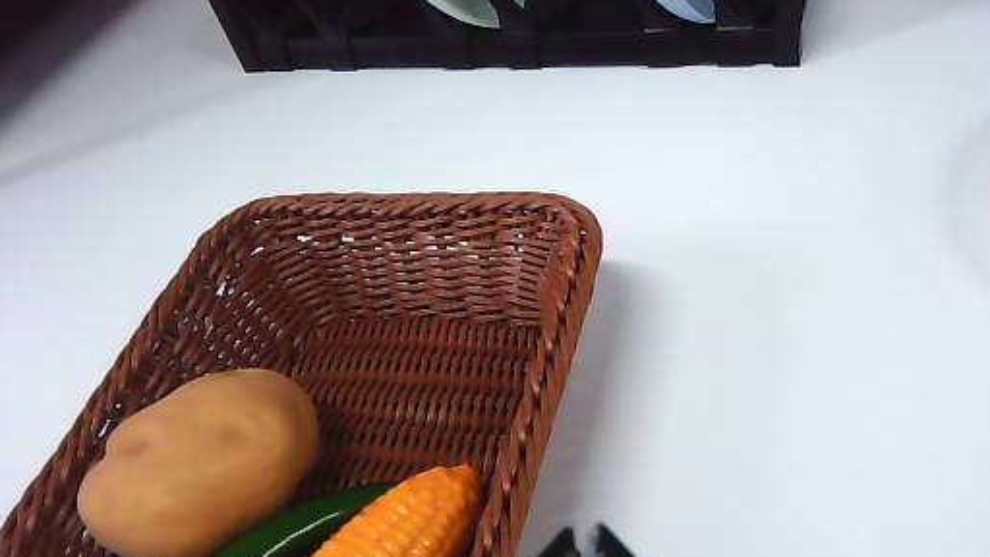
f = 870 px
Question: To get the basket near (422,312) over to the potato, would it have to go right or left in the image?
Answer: Left.

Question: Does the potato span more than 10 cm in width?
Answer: Nope.

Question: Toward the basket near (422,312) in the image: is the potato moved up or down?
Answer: Up.

